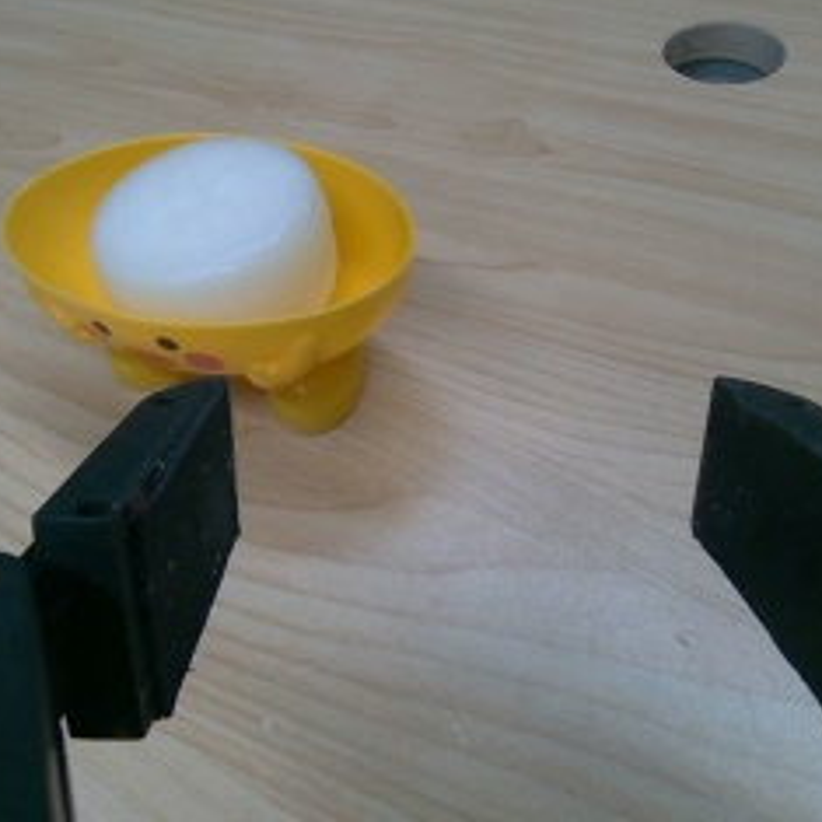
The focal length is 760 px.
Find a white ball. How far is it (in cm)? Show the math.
Location: (211, 229)
Endpoints: (92, 229), (330, 229)
Span in the image = 330 - 92 = 238 px
Physical span ≈ 6.3 cm
Distance from the camera = focal length × physical span / span in the image = 760 × 6.3 / 238 = 20.1 cm
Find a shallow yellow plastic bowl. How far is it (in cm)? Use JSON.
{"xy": [295, 355], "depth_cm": 19.4}
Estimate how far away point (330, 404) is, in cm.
22.4
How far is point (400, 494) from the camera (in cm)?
21.5
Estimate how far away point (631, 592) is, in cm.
19.0
